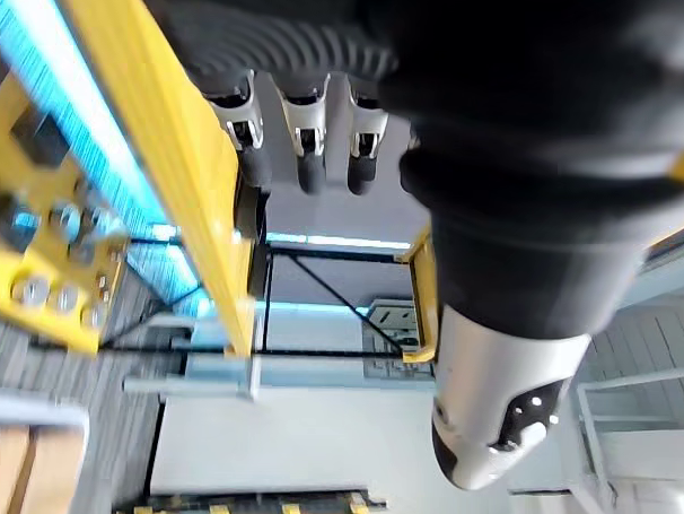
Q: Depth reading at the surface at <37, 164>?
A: 0.814 metres
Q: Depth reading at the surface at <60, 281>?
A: 0.903 metres
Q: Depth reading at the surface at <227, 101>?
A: 0.125 metres
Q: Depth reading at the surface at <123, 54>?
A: 0.257 metres
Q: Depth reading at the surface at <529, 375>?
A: 0.087 metres
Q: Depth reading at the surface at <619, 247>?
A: 0.061 metres
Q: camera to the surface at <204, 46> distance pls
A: 0.077 metres
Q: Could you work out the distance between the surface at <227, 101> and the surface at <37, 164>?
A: 0.962 metres
